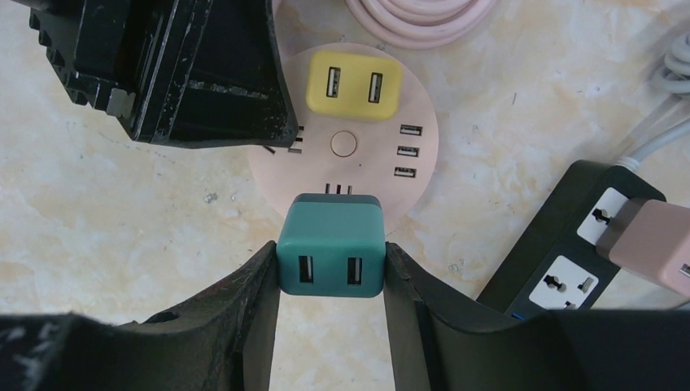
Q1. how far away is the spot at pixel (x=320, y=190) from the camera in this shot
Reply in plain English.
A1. The picture puts the spot at pixel (x=320, y=190) at a depth of 200mm.

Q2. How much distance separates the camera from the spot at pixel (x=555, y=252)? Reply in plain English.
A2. The distance between the lens and the spot at pixel (x=555, y=252) is 214mm.

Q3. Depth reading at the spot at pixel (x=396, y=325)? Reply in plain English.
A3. The spot at pixel (x=396, y=325) has a depth from the camera of 109mm.

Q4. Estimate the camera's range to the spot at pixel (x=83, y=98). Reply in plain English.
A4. Looking through the camera, the spot at pixel (x=83, y=98) is about 110mm away.

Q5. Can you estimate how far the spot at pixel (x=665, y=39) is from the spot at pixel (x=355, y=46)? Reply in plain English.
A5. The spot at pixel (x=355, y=46) and the spot at pixel (x=665, y=39) sit about 202mm from each other.

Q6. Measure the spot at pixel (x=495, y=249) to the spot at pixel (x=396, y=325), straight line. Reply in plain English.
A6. The distance separating the spot at pixel (x=495, y=249) and the spot at pixel (x=396, y=325) is roughly 161mm.

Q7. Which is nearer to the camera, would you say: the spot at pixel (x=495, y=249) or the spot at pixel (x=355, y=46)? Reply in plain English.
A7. Measured from the camera, the closer of the spot at pixel (x=495, y=249) and the spot at pixel (x=355, y=46) is the spot at pixel (x=355, y=46).

